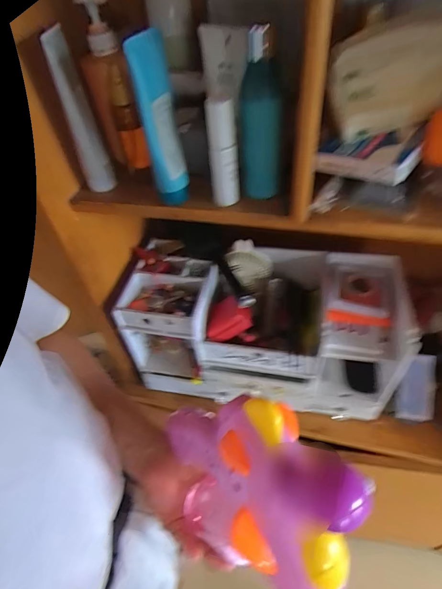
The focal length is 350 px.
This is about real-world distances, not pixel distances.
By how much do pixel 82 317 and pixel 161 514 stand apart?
0.31 metres

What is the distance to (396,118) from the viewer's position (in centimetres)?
39.8

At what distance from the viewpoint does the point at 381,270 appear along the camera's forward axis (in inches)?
23.17

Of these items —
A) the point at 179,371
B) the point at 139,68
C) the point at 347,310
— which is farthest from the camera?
the point at 179,371

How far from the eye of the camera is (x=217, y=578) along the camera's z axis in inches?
42.00

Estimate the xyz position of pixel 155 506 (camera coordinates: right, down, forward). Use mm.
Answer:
(-65, 212, 354)

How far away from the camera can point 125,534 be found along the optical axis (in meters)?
0.36

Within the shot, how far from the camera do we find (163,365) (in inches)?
27.00

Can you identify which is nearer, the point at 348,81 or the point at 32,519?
the point at 32,519

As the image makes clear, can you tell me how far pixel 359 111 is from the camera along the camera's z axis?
40.9 cm

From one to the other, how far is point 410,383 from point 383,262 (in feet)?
0.75

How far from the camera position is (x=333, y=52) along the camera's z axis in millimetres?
389

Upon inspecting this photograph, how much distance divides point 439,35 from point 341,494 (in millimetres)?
450

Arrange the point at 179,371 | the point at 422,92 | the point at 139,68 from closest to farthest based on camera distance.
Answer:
the point at 139,68, the point at 422,92, the point at 179,371

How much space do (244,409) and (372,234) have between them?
0.887 feet

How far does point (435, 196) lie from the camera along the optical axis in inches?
15.88

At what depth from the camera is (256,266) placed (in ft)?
2.00

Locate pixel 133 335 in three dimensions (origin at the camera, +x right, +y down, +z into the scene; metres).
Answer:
(-0.156, 0.073, 0.633)

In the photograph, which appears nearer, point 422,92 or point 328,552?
point 328,552

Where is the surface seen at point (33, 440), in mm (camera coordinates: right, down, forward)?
(-119, 92, 223)

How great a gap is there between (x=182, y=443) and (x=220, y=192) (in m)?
0.29

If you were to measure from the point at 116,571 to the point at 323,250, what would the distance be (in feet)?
1.70

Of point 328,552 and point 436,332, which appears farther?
point 436,332
